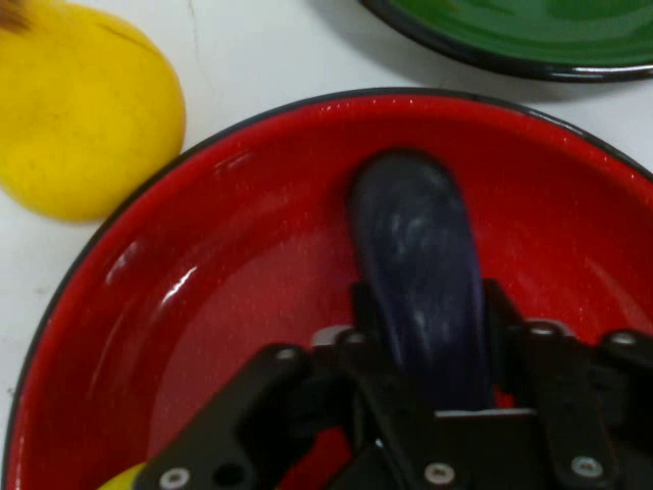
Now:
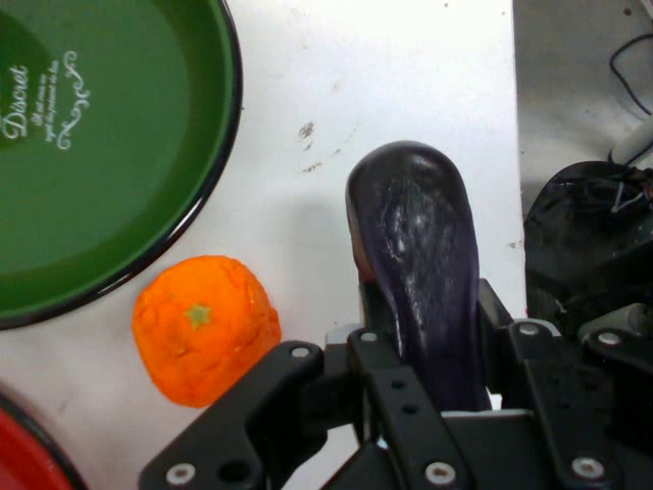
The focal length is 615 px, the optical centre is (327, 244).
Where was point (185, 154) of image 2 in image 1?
out of view
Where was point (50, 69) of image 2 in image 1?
out of view
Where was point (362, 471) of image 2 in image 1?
on the gripper
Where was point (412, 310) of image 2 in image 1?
moved
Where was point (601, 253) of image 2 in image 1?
out of view
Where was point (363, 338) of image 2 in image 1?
on the gripper
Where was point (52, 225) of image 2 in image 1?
out of view
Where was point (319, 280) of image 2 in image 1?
out of view
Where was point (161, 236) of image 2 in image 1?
out of view
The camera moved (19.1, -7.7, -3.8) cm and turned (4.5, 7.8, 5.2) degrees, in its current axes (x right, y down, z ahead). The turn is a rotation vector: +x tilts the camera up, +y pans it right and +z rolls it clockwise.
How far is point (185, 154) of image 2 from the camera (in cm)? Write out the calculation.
Match in image 1: out of view, so can't triangulate
Depth by eye ≈ 29.2 cm
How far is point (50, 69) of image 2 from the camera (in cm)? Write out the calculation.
Match in image 1: out of view, so can't triangulate
Depth by eye ≈ 30.9 cm
